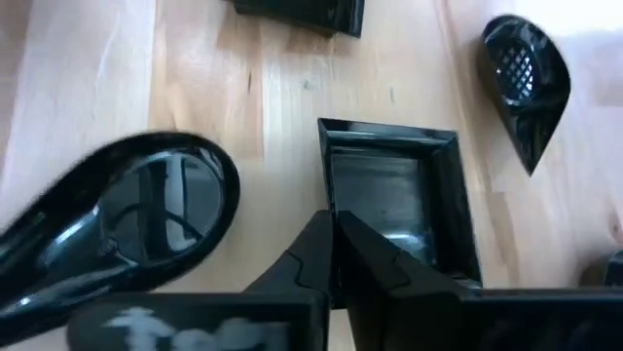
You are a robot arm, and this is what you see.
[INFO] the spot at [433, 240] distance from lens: 12.6 centimeters
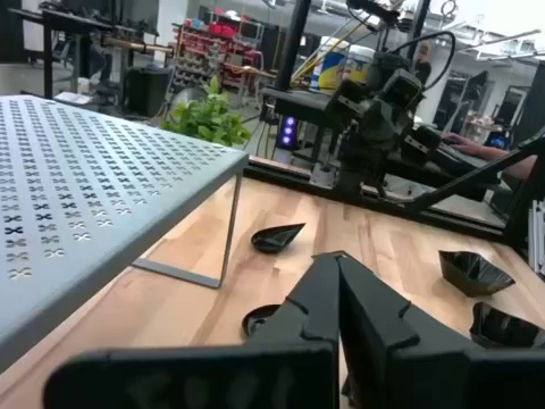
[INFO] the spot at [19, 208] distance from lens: 17.6 centimeters
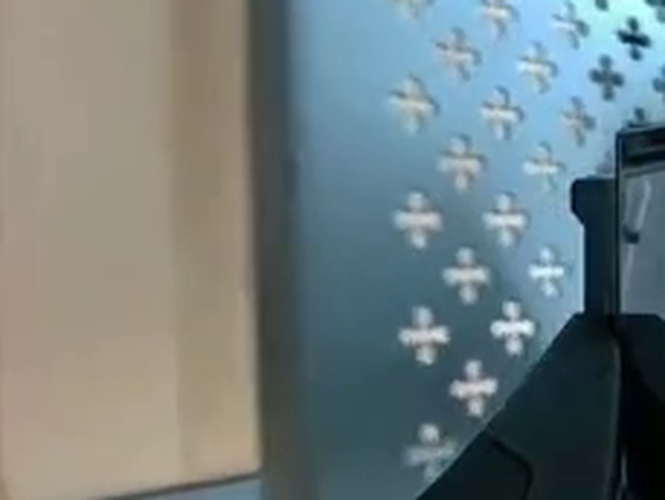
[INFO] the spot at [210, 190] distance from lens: 29.1 centimeters
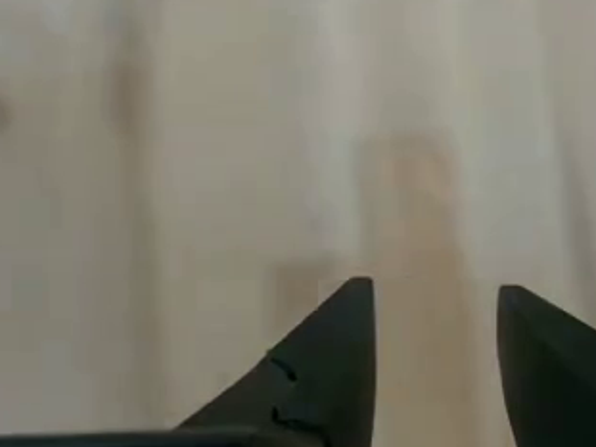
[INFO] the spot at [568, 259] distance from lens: 27.1 centimeters
